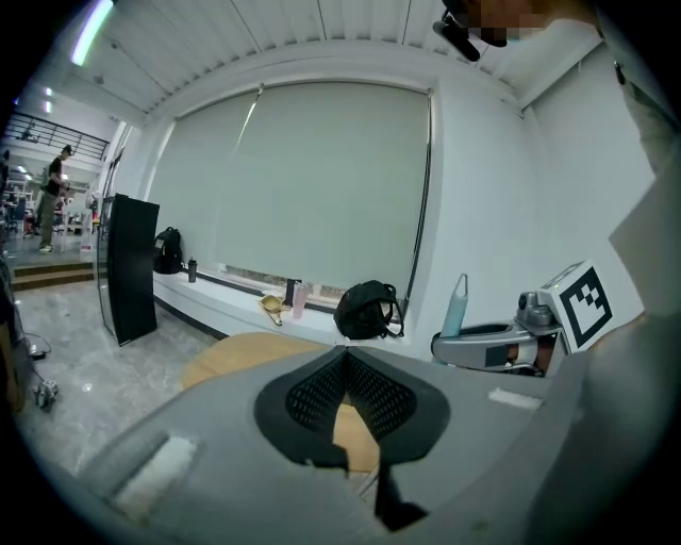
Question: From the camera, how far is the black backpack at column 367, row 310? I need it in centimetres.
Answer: 89.7 centimetres.

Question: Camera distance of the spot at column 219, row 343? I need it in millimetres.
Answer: 527 millimetres.

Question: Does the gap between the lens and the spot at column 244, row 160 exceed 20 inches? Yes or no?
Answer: Yes.

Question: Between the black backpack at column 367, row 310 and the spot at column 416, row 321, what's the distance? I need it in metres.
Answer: 0.347 metres.

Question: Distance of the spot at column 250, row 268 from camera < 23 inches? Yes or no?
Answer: No.

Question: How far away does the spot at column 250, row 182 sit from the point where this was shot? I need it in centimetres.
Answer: 115.3 centimetres.

